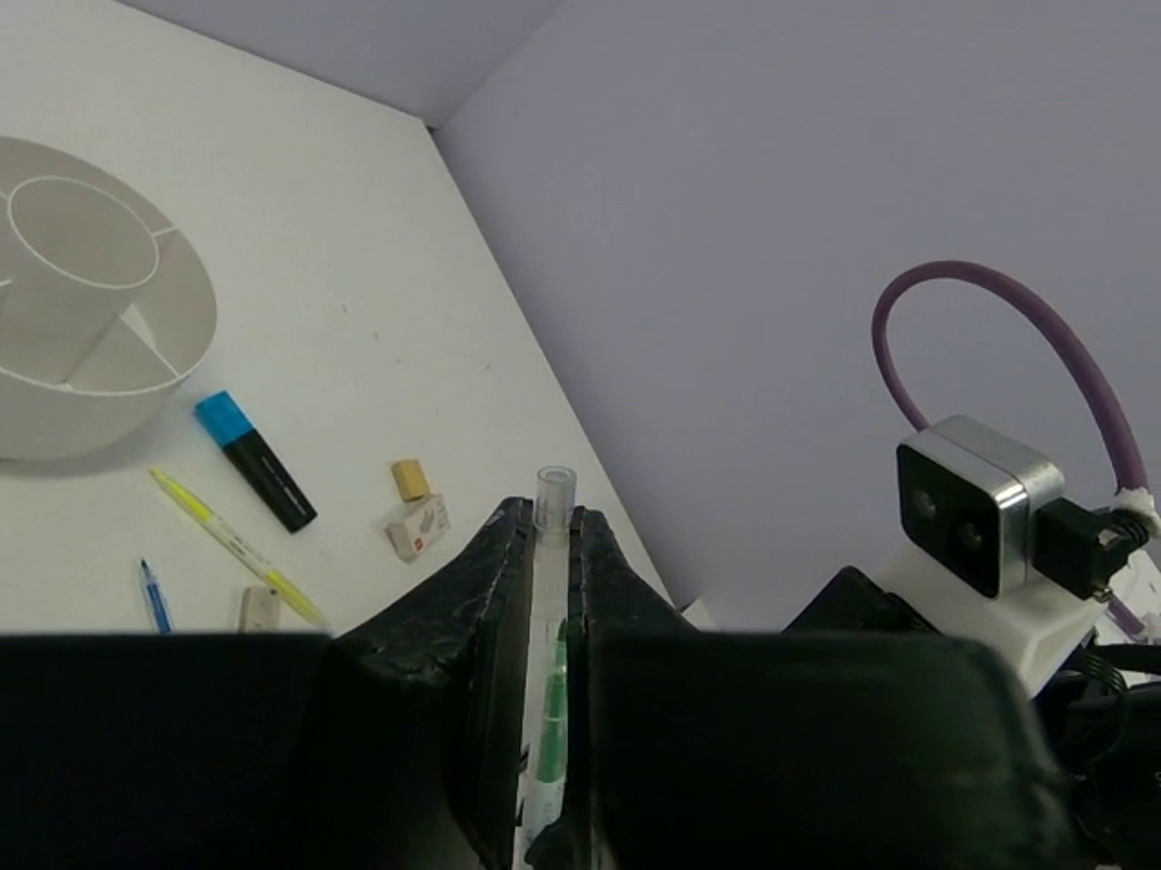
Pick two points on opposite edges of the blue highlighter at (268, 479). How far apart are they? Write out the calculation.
Real span: about 10.3 cm
Edge pixels: (207, 398), (303, 525)
Span in the image = sqrt((303 - 207)^2 + (525 - 398)^2) = 159 px
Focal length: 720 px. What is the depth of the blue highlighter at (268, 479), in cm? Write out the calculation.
Depth = focal length * real span / span in the image = 720 * 10.3 / 159 = 46.6 cm
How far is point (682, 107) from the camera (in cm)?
79.7
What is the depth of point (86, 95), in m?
0.518
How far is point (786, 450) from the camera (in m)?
0.794
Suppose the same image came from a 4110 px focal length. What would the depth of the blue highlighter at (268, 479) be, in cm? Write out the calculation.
Depth = focal length * real span / span in the image = 4110 * 10.3 / 159 = 266.2 cm
